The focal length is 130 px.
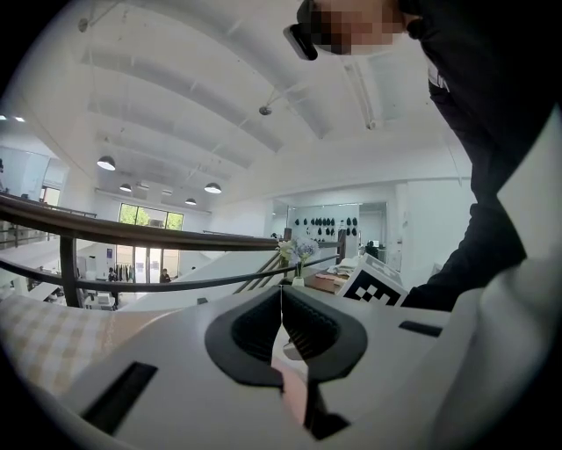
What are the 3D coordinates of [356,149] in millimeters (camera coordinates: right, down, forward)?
(1657, -1561, 2419)

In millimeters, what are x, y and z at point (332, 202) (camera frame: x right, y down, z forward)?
(1857, -698, 4498)

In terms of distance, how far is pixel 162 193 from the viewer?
4.694m

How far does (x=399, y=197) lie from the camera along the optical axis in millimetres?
2760

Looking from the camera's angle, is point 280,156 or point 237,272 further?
point 280,156

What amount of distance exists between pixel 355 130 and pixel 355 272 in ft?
11.775

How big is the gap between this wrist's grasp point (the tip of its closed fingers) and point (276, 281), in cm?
318.6

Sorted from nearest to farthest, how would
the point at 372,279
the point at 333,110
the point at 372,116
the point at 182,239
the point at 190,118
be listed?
the point at 372,279 < the point at 182,239 < the point at 372,116 < the point at 333,110 < the point at 190,118

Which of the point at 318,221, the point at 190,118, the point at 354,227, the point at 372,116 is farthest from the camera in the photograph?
the point at 318,221

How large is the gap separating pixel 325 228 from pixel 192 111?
5.361m

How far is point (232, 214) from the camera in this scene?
211.05 inches

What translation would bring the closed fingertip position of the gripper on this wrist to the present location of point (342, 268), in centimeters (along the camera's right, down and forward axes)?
(56.6, 37.6, 101.7)

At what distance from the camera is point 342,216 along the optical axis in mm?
4353

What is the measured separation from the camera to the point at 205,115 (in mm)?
2500

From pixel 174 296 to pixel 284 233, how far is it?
8.902 ft

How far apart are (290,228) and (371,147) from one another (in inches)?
105.98

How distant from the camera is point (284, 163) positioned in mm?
3669

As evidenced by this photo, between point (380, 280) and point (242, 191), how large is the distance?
507.8cm

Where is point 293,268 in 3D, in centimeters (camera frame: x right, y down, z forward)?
(11.8, 39.9, 110.2)

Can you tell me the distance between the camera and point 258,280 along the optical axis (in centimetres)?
267.3

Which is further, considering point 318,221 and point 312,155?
point 318,221

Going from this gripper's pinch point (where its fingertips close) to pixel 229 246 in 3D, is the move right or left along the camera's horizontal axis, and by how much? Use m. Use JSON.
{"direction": "left", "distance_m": 0.264}

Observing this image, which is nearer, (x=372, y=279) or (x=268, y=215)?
(x=372, y=279)

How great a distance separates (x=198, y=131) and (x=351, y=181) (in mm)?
4189

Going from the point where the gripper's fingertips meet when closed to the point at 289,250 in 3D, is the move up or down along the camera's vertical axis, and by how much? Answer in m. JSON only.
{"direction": "down", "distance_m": 0.044}

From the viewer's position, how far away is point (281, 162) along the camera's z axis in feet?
12.369

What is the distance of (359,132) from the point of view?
2385 mm
